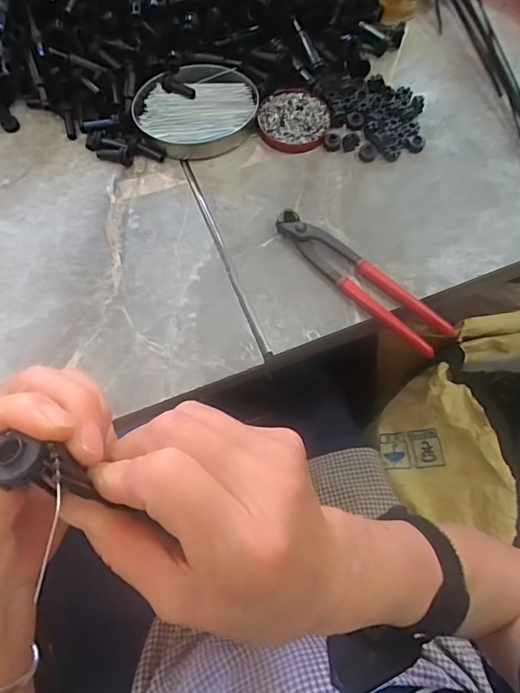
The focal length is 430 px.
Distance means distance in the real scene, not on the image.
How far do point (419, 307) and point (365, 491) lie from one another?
275mm

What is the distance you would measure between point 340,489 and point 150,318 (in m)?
0.341

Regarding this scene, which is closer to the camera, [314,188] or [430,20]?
[314,188]

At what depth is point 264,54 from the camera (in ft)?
1.586

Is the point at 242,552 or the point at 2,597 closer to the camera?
the point at 242,552

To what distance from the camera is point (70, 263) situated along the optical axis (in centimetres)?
43.3

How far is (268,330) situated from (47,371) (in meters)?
0.257

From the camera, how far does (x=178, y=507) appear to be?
138mm

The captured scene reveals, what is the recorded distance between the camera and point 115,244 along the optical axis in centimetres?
44.2

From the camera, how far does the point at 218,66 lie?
0.495 meters

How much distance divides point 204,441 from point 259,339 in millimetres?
256

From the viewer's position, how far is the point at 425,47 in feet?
1.803

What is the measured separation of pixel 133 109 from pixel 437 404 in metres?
0.501

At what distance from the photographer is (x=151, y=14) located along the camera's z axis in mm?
453

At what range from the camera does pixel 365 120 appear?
0.489m

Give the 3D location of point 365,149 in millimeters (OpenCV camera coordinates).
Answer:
(118, -219, 483)

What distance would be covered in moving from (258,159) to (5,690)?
1.593 feet

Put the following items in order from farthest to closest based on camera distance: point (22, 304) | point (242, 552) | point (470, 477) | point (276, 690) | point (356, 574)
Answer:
point (470, 477)
point (22, 304)
point (276, 690)
point (356, 574)
point (242, 552)

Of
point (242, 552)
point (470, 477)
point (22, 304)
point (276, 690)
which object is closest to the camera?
point (242, 552)

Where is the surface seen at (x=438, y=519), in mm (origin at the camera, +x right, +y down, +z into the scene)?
(228, 220, 553)

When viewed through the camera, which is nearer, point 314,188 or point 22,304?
point 22,304

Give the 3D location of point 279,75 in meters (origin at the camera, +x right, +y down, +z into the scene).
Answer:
(0.022, -0.306, 0.490)

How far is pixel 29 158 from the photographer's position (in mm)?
475
